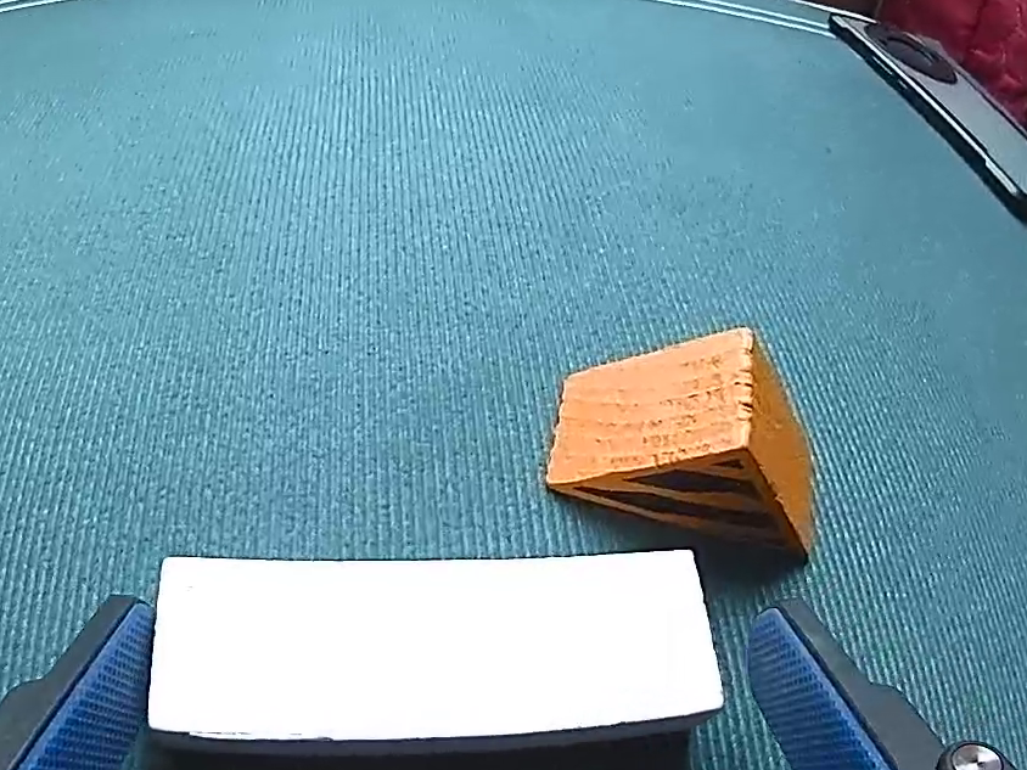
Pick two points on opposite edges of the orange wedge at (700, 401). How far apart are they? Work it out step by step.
Actual size ~ 3.9 cm
Endpoints: (673, 525), (716, 333)
Size in the image = sqrt((716 - 673)**2 + (525 - 333)**2) = 197 px
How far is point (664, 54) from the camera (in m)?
0.27
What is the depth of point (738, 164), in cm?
22.7
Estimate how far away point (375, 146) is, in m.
0.21
